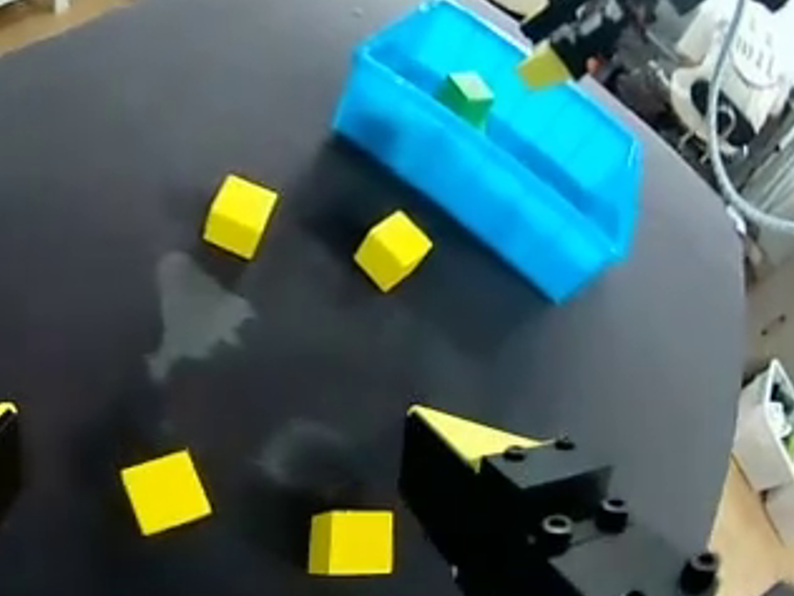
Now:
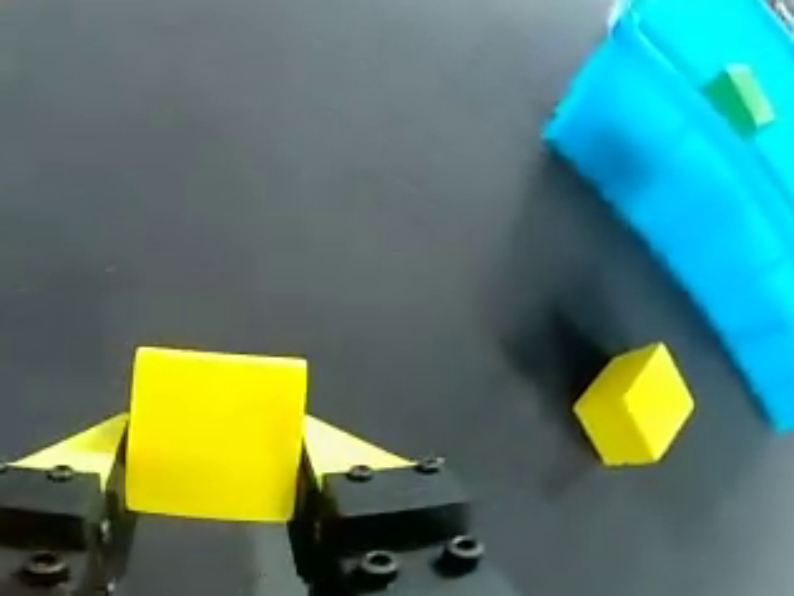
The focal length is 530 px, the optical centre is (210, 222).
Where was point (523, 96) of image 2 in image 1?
[325, 112]
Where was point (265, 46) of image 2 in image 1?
[171, 86]
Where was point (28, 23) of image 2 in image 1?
[38, 68]
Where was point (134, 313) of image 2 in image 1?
[100, 201]
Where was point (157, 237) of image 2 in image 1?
[112, 169]
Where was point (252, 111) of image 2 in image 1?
[163, 116]
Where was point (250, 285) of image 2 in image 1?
[160, 190]
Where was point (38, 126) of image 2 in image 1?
[47, 118]
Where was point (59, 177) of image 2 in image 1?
[59, 141]
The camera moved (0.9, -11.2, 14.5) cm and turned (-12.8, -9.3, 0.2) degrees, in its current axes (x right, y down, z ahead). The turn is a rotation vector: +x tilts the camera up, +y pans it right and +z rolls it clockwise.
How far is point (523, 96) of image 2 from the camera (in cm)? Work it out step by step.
Match in image 1: (325, 112)
Lens distortion: too large to triangulate
Depth by eye ≈ 20.2 cm
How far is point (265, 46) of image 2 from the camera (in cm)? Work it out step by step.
Match in image 1: (171, 86)
Lens distortion: small
With the camera's turn undone = (171, 86) rotated by (12.8, 9.3, -0.2) degrees = (257, -51)
Parallax in y = -51 − 46 = -97 px
Pixels from centre = -51 − 222 = -273 px
Depth = (focal length × move down − pixels from centre × move ahead) ÷ parallax = (530 × (-11.2) − (-273) × 14.5) ÷ (-97) = (-5936 − (-3958.5)) ÷ (-97) = -1977.5 ÷ (-97) = 20.4 cm
